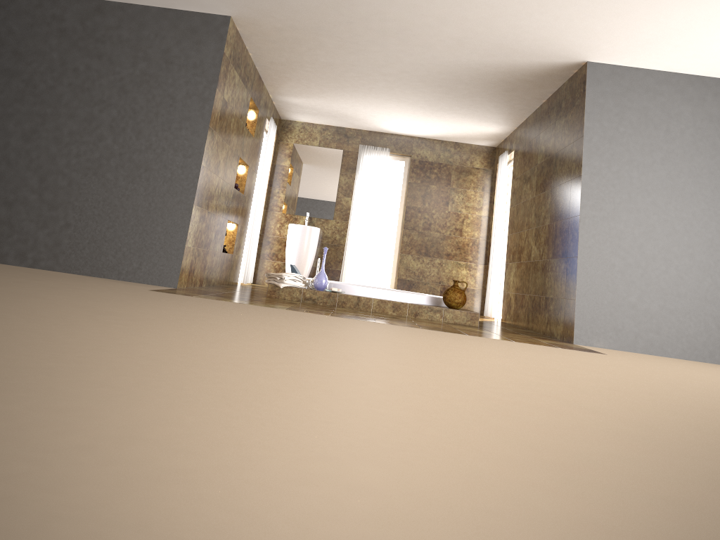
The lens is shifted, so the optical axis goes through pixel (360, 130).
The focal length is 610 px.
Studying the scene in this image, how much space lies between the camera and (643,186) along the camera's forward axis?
5.34 metres

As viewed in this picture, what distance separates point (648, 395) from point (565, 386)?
14.4 inches

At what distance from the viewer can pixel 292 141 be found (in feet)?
30.6

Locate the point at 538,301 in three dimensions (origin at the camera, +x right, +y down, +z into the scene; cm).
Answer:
(180, 174, 615)

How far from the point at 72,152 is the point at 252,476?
513cm

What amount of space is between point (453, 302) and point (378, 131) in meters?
3.97

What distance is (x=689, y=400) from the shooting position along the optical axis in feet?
7.97

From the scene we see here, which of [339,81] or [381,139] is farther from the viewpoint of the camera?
[381,139]

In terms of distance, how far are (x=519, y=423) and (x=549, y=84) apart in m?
5.23

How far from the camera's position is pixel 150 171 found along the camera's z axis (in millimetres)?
5359

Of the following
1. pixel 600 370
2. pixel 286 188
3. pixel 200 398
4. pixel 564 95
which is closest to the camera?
pixel 200 398

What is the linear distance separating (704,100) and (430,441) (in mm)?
5314

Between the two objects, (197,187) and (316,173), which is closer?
(197,187)

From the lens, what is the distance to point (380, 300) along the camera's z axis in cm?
570

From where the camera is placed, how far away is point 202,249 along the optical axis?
19.0ft

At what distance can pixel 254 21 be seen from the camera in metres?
5.76

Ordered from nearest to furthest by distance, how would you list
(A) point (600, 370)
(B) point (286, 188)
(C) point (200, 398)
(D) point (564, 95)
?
(C) point (200, 398)
(A) point (600, 370)
(D) point (564, 95)
(B) point (286, 188)

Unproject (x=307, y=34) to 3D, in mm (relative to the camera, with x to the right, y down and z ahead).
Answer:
(-508, -932, 5889)

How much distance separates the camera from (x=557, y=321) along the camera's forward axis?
216 inches

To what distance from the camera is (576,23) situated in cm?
490

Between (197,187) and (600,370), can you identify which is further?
(197,187)

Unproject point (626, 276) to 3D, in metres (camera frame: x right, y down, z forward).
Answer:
(2.26, 1.24, 5.16)

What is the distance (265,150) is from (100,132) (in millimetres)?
2983
